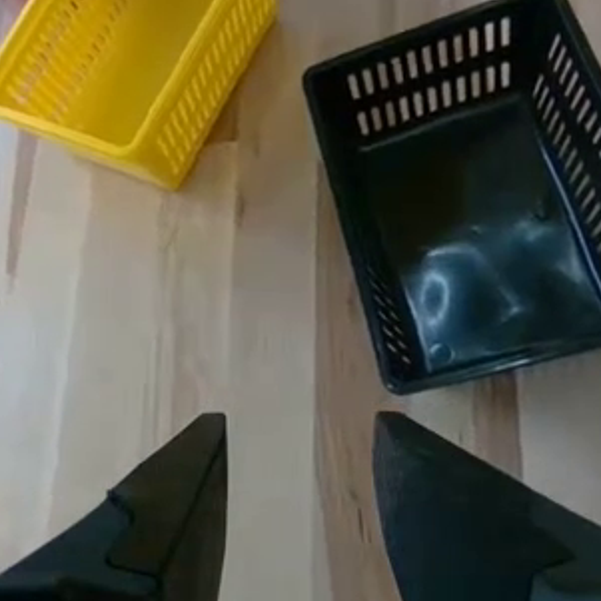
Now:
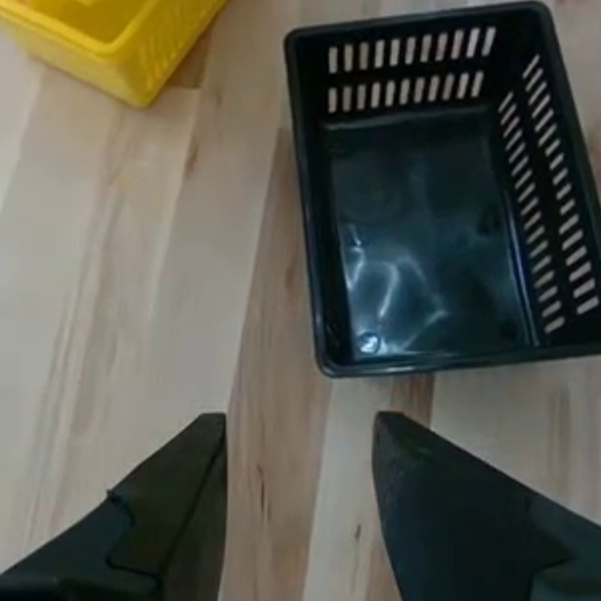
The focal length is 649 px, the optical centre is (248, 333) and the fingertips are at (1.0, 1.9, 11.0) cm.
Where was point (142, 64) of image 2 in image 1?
[164, 153]
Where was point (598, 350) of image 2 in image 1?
out of view
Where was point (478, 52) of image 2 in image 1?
[497, 45]
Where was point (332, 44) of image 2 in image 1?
[349, 73]
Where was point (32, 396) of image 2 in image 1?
[130, 455]
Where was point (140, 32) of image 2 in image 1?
[154, 126]
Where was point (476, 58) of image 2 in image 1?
[497, 51]
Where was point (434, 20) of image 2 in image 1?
[445, 26]
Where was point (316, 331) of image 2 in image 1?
[377, 351]
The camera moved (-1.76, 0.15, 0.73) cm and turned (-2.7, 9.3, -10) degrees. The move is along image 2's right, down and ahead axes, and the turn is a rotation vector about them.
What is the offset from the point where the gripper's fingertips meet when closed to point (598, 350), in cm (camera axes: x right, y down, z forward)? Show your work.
Match in image 1: out of view, so can't triangulate
Depth by eye: about 23.2 cm
Right of the camera = (x - centre x) * depth / focal length = (598 - 248) * 23.2 / 649 = 12.5 cm
Down from the camera = (y - centre y) * depth / focal length = (350 - 333) * 23.2 / 649 = 0.6 cm
From the fingertips = (right, down, depth) - fingertips = (12.5, 0.6, 23.2) - (1.0, 1.9, 11.0) = (11.5, -1.3, 12.2) cm
Is that point where the fingertips would close? no
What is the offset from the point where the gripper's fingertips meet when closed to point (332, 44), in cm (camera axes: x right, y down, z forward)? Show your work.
Match in image 1: (349, 73)
Lens distortion: small
Without the rotation = (349, 73) rotated by (2.7, -9.3, 10) degrees = (290, 54)
Shift in x = 290 - 332 = -42 px
Pixels from centre = 290 - 248 = 42 px
Depth = (focal length * move right - pixels from centre * move ahead) / shift = (649 * (-1.76) - 42 * 0.73) / (-42) = (-1142.24 - 30.66) / (-42) = -1172.9 / (-42) = 27.9 cm
Right of the camera = (x - centre x) * depth / focal length = (332 - 248) * 27.9 / 649 = 3.6 cm
Down from the camera = (y - centre y) * depth / focal length = (44 - 333) * 27.9 / 649 = -12.4 cm
From the fingertips = (right, down, depth) - fingertips = (3.6, -12.4, 27.9) - (1.0, 1.9, 11.0) = (2.6, -14.3, 16.9) cm
Is that point where the fingertips would close? no
